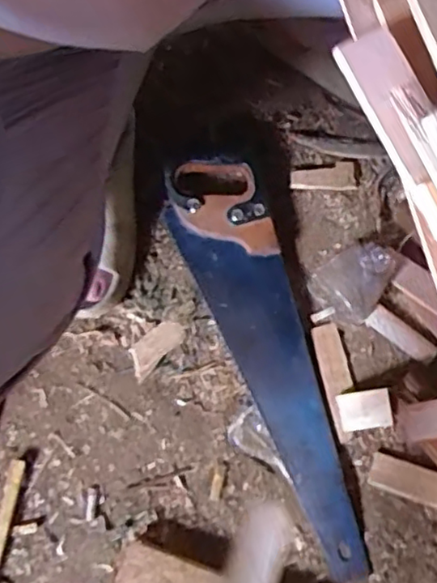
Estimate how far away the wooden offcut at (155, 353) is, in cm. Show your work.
Edge pixels: (134, 374), (183, 326)
Physical size ≈ 7.8 cm
Apparent size = sqrt((183 - 134)^2 + (374 - 326)^2) = 69 px
Focal length ≈ 610 px
Distance from the camera = focal length * physical size / apparent size = 610 * 7.8 / 69 = 69.0 cm
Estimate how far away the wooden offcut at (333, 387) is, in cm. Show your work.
Edge pixels: (320, 325), (351, 438)
Physical size ≈ 13.4 cm
Apparent size = sqrt((351 - 320)^2 + (438 - 325)^2) = 117 px
Distance from the camera = focal length * physical size / apparent size = 610 * 13.4 / 117 = 69.9 cm
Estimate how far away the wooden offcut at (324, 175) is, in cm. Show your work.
Edge pixels: (290, 175), (357, 175)
Physical size ≈ 8.4 cm
Apparent size = 357 - 290 = 67 px
Distance from the camera = focal length * physical size / apparent size = 610 * 8.4 / 67 = 76.5 cm
